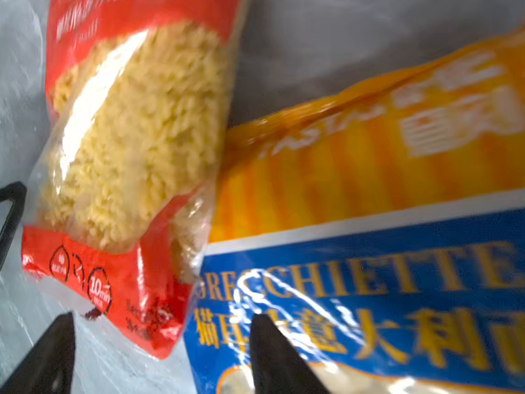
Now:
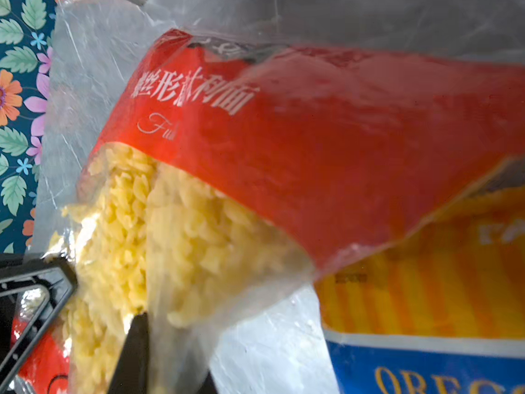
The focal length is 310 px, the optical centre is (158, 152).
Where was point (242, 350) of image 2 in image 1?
hidden
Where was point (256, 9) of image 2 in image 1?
out of view
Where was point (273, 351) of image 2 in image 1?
hidden
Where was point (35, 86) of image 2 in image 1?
out of view
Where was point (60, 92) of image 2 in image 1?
out of view
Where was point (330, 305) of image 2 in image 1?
hidden
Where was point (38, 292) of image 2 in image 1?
moved
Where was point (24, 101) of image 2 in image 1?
out of view
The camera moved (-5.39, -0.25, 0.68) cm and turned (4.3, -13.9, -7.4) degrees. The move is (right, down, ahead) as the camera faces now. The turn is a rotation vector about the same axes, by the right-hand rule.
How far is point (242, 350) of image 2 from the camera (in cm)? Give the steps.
Same point in image 1: hidden, so can't triangulate
Estimated depth ≈ 23.7 cm
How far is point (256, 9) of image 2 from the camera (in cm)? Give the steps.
Same point in image 1: out of view, so can't triangulate
Estimated depth ≈ 25.1 cm
